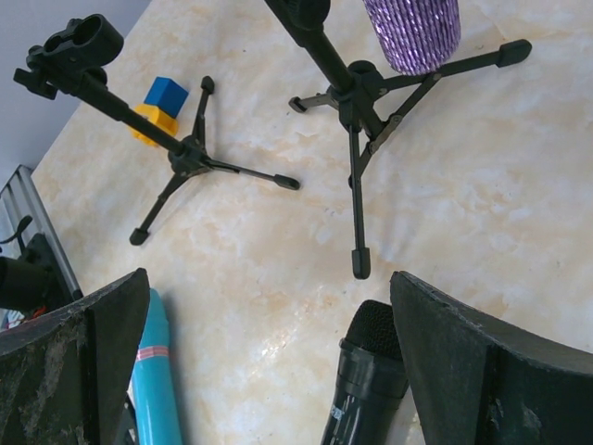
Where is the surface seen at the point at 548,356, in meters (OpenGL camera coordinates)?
(0.047, -0.025, -0.076)

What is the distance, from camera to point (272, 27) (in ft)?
1.514

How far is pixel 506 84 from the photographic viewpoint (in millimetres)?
299

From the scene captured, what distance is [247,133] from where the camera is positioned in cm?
42.3

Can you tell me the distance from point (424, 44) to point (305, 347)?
22.3 cm

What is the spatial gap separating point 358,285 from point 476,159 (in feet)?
0.408

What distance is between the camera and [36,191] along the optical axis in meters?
0.638

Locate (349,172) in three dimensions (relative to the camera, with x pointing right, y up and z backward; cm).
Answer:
(4.5, 4.2, -34.3)

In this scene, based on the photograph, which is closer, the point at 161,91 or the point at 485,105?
the point at 485,105

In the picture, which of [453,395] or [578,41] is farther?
[578,41]

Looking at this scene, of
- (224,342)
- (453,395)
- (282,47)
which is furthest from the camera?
(282,47)

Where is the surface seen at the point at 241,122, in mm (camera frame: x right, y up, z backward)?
(-60, 108, -435)

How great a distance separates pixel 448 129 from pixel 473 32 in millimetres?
87

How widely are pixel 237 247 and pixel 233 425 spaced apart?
0.501 feet

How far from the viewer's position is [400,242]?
30.0cm

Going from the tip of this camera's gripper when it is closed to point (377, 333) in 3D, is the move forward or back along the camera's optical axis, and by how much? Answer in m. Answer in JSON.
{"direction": "forward", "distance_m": 0.092}

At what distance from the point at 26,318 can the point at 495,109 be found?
579mm

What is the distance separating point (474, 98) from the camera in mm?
308

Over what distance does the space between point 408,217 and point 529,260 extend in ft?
0.275

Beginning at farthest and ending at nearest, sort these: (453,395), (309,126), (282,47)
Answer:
(282,47)
(309,126)
(453,395)

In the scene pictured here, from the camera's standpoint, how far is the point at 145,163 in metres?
0.503

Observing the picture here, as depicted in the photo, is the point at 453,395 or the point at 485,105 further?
the point at 485,105

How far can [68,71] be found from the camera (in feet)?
0.943

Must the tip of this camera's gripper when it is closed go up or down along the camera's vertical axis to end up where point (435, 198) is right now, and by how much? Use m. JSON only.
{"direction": "up", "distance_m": 0.039}

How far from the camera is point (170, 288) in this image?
1.333 feet

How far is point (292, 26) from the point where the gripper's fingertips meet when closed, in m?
0.149

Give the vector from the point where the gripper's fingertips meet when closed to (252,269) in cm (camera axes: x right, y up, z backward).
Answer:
(-3.0, -2.1, -21.3)
